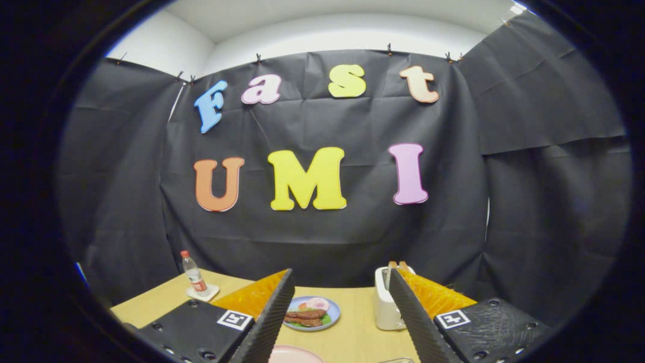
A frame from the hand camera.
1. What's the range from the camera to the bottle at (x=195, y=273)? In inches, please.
Around 20.0 inches.
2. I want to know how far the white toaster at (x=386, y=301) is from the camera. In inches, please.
Around 14.1 inches.
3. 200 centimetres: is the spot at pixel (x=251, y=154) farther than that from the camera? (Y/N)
N.
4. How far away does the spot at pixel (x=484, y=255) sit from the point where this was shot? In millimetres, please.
Its depth is about 636 millimetres.
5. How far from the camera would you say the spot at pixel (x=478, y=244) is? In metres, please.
About 0.672 metres from the camera.
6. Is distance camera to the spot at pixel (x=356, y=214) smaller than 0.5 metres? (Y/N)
N.
